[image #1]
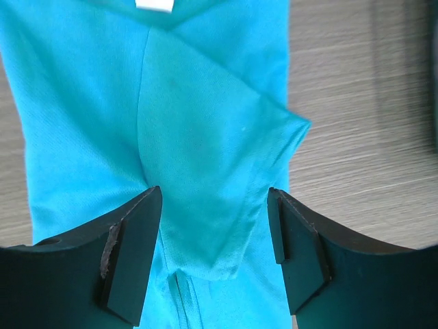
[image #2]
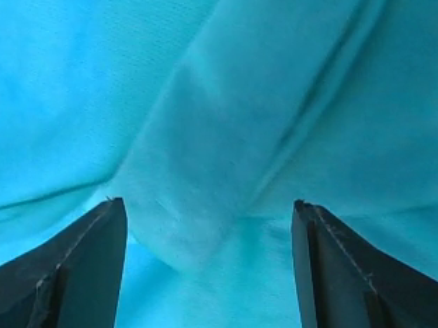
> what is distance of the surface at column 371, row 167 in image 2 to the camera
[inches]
about 6.4 in
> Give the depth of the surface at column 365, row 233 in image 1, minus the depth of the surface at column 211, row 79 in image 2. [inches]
2.9 in
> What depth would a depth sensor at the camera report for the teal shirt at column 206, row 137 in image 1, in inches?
about 8.1 in
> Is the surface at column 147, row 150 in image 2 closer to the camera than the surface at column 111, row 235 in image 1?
no
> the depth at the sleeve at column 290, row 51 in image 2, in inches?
about 6.3 in
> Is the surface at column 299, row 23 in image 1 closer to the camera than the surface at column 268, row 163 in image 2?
no
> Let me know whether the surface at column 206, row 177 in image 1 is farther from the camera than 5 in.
yes
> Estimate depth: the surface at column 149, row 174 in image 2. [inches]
about 7.2 in
